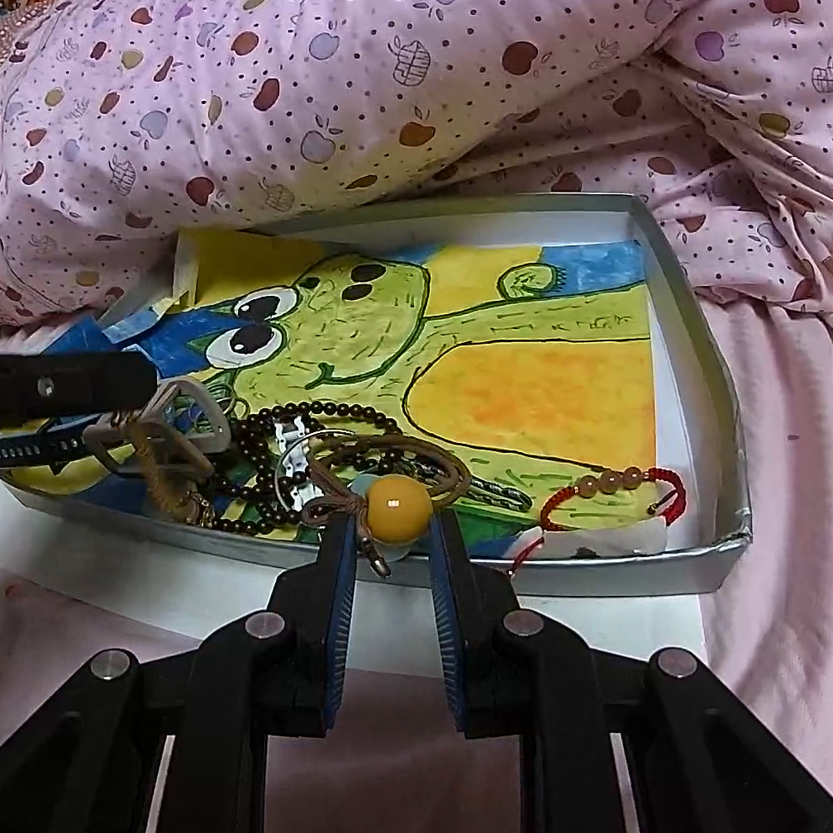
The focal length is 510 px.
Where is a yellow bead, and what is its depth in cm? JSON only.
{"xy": [400, 510], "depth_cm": 12.1}
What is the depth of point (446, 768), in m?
0.116
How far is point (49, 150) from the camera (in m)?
0.266
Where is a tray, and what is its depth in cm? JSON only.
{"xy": [698, 435], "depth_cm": 17.3}
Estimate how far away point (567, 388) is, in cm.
21.6
